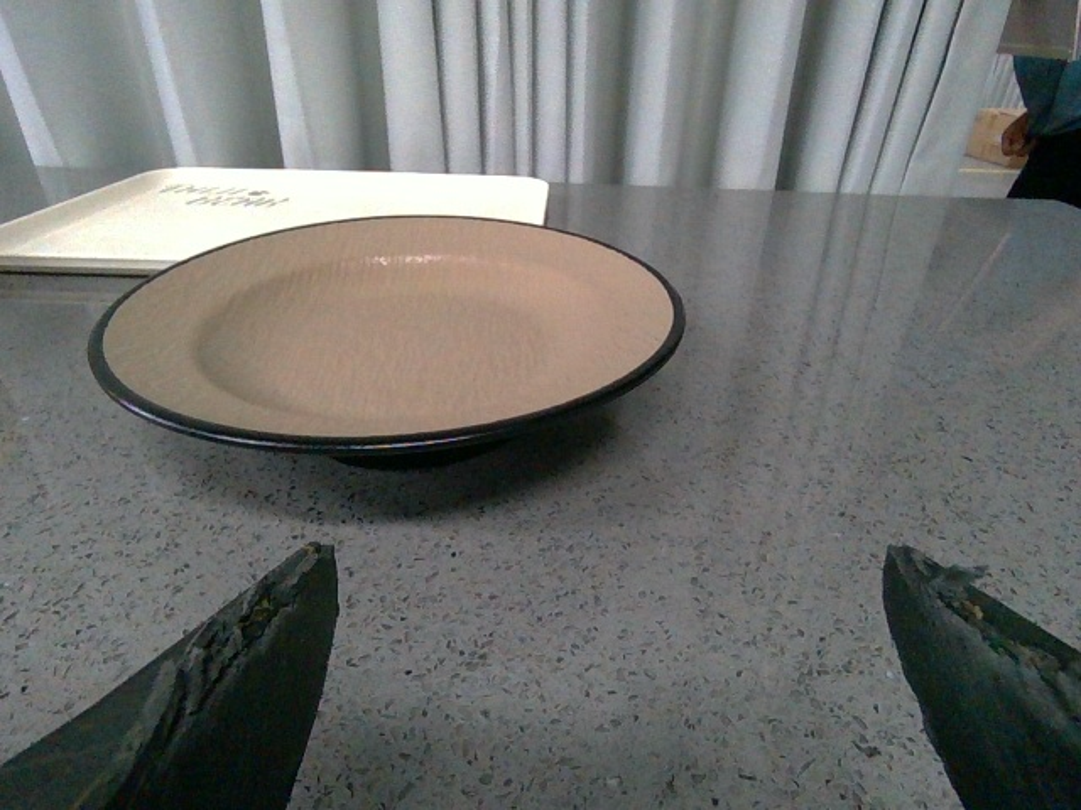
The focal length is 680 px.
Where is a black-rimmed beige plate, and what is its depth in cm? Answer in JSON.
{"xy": [397, 326], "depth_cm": 31.1}
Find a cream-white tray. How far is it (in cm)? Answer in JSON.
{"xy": [239, 210], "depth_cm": 57.4}
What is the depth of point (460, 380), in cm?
26.9
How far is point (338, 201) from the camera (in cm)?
59.1
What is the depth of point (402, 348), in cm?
29.7
